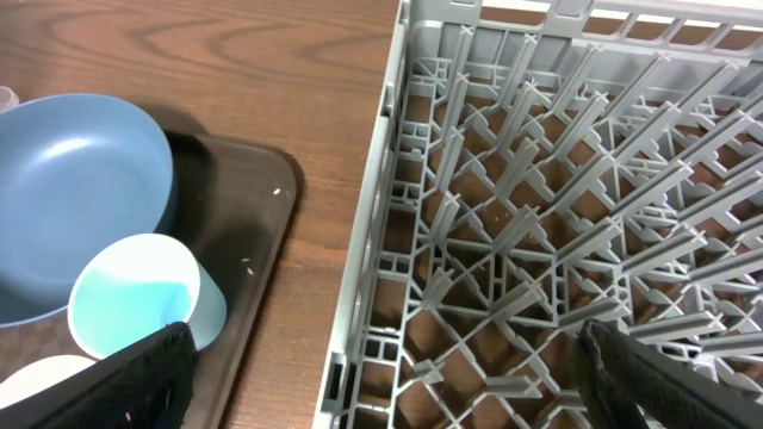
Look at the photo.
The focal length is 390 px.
For the light blue cup seen at column 144, row 290, what's the left/right correction for the gripper in cm? left 16.4
With 30 cm more along my pointing direction, would I still be short of the light blue cup seen at column 144, row 290? (Y/N) N
Is the brown serving tray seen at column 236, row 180 inside 10 cm of the manipulator's finger tips? (Y/N) N
